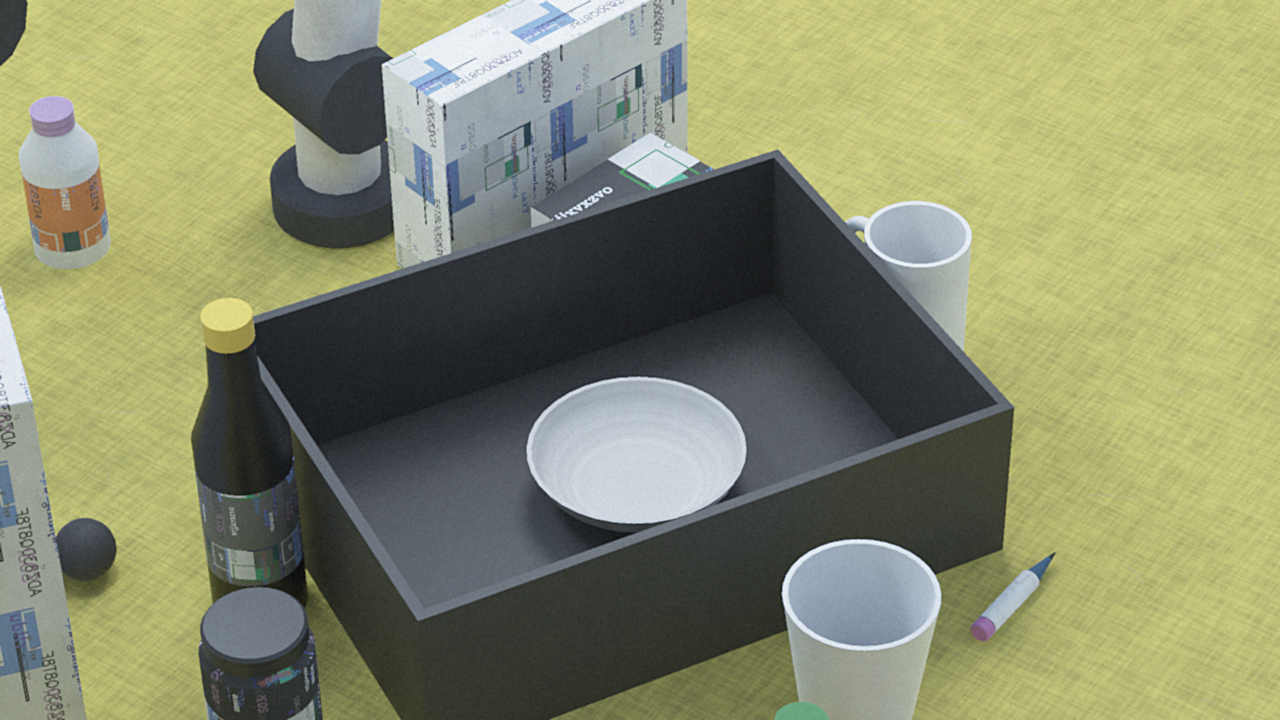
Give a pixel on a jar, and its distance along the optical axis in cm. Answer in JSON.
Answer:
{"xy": [259, 658], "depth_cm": 186.7}

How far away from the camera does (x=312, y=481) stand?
201.8cm

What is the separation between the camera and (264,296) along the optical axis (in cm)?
231.3

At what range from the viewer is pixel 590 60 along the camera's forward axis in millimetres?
2270

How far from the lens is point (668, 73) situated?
2334mm

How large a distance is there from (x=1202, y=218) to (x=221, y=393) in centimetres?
77.9

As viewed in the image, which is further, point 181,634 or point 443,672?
point 181,634

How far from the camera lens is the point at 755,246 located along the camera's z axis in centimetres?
227.1

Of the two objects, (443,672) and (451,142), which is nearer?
(443,672)

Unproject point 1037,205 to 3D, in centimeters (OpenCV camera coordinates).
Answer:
(28.6, -11.1, 238.2)

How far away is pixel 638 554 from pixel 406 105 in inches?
16.78

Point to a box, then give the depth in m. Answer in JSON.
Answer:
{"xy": [525, 112], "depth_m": 2.250}

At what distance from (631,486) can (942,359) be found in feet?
0.725

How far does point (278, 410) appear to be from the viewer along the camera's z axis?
6.509 ft

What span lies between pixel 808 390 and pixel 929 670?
0.878 ft

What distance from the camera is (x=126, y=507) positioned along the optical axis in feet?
7.048

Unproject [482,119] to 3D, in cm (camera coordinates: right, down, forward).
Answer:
(-10.6, -16.1, 222.4)

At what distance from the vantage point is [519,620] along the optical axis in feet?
6.348

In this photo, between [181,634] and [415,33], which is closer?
[181,634]
